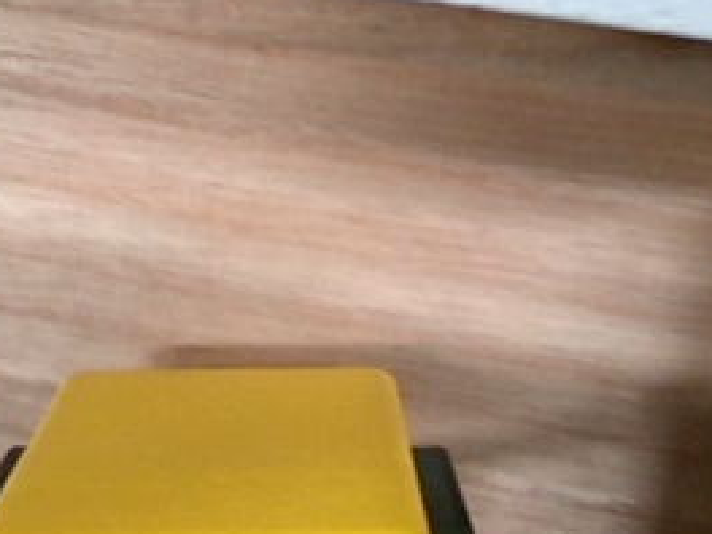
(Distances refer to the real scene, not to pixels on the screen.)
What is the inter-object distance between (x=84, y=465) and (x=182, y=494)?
1.4 cm

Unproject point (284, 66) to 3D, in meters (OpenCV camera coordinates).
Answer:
(-0.011, -0.031, 0.157)

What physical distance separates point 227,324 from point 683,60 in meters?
0.081

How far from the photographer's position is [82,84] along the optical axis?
157mm

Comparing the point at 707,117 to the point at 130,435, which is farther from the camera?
the point at 707,117

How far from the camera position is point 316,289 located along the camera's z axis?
16.9 centimetres

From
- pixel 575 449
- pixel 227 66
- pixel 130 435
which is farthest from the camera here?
pixel 575 449

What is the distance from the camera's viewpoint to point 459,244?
0.550ft

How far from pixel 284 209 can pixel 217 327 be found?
2.3cm

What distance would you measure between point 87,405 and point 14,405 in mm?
40

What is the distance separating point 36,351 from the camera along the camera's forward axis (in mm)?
172

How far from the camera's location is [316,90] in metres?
0.158

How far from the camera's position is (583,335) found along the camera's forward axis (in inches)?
6.85

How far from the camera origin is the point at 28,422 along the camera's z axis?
0.176 metres

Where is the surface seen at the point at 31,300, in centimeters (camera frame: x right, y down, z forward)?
(-5.3, 0.6, 16.9)

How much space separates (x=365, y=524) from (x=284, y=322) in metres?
0.059

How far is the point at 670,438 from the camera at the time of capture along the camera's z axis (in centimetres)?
18.1

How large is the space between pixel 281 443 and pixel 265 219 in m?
0.044

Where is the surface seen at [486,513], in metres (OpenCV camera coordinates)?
(0.022, 0.041, 0.184)

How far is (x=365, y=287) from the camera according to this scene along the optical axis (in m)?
0.170

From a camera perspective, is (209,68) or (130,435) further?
(209,68)

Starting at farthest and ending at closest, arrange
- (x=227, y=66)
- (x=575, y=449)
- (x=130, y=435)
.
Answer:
1. (x=575, y=449)
2. (x=227, y=66)
3. (x=130, y=435)
